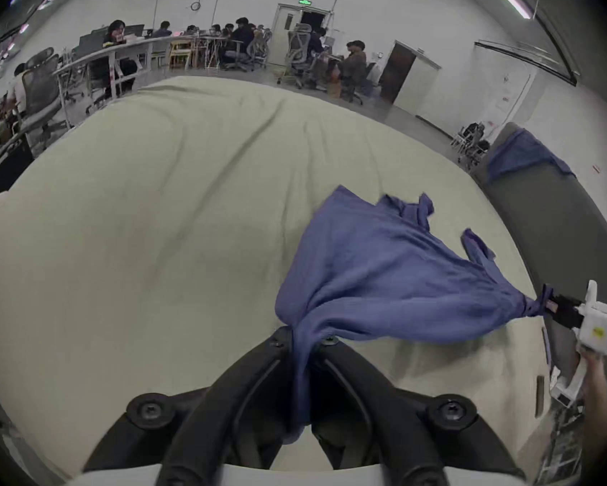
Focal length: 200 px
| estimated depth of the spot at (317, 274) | 0.26 metres |
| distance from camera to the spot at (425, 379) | 0.23 metres |
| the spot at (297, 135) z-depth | 0.52 metres |
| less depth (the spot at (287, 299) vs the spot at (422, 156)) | the spot at (287, 299) |
